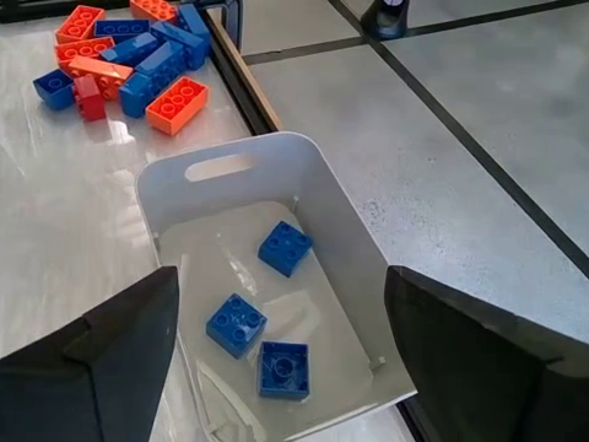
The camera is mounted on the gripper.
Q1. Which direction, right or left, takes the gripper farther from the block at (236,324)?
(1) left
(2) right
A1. (2) right

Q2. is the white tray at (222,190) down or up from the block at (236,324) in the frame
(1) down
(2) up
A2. (2) up

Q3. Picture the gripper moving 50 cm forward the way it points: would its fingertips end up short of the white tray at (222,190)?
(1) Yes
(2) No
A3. (2) No

